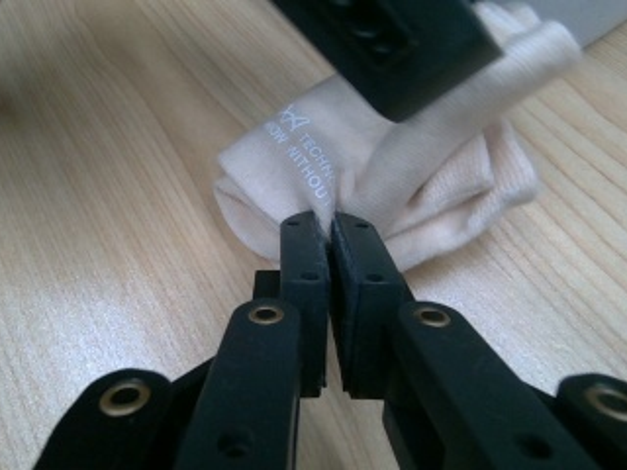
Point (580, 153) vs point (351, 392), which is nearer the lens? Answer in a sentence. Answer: Of point (351, 392) and point (580, 153), the one nearer the lens is point (351, 392).
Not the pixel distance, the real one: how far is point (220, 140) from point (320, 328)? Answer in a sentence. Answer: Taking depth into account, point (220, 140) and point (320, 328) are 8.6 centimetres apart.
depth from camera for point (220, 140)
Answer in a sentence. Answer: From the viewpoint of this photo, point (220, 140) is 13.8 centimetres away.
